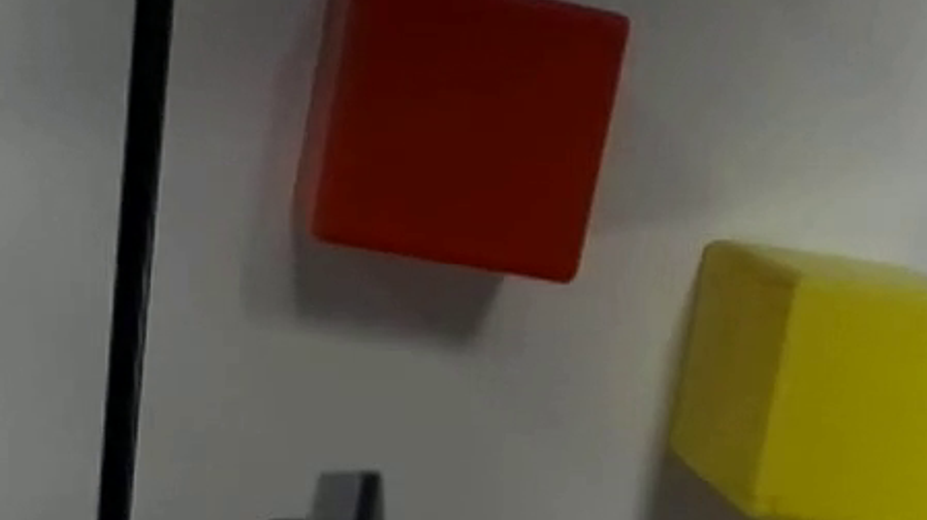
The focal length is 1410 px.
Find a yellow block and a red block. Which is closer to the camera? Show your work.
Yellow block: pixel (847, 353), depth ~ 27.2 cm
Red block: pixel (463, 91), depth ~ 24.6 cm
Depths: 24.6 < 27.2
Answer: red block
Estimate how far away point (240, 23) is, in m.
0.285
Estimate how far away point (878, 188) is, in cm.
32.0
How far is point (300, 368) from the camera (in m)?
0.303
